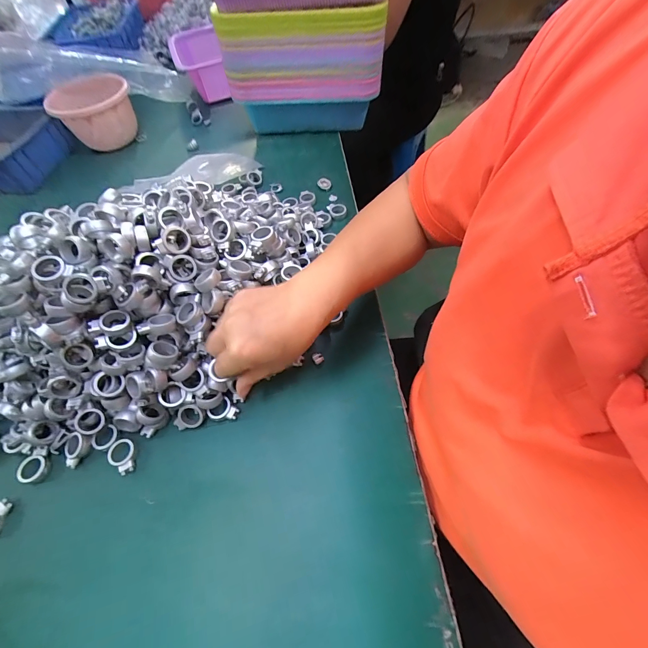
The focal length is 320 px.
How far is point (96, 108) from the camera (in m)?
0.58
